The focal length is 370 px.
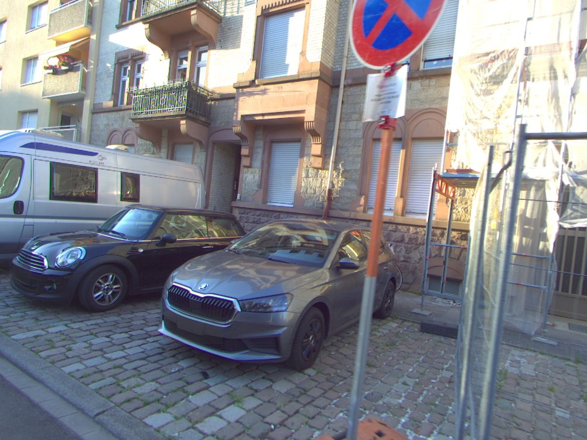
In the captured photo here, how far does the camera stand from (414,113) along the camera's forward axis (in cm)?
176

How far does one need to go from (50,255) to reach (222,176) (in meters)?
8.41

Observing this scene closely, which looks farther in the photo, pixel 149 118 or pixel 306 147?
pixel 149 118

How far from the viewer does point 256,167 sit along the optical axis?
37.0 ft

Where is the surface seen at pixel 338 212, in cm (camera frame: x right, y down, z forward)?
(116, -19, 940)

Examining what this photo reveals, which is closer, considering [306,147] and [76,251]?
[76,251]

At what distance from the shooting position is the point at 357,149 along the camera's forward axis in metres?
9.34

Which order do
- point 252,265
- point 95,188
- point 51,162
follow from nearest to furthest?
point 252,265, point 51,162, point 95,188

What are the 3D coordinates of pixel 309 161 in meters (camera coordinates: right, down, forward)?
(0.44, -1.54, 10.19)

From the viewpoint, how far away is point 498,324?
19.0ft

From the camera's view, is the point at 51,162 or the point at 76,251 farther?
the point at 51,162

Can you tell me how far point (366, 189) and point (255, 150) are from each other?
3878 millimetres

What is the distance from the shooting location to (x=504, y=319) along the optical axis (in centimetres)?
562

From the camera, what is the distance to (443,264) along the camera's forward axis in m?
7.85

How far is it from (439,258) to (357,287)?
421 centimetres

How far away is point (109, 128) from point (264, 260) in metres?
14.6

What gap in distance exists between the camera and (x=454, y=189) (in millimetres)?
7413

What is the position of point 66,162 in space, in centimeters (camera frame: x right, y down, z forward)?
(-413, -101, 712)

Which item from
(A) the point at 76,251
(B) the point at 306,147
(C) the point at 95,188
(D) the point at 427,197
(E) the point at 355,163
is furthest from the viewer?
(B) the point at 306,147

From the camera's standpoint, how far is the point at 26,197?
21.7 feet

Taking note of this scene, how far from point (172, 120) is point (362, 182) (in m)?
6.78

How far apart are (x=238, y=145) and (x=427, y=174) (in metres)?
7.23

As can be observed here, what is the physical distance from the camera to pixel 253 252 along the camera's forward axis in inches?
183
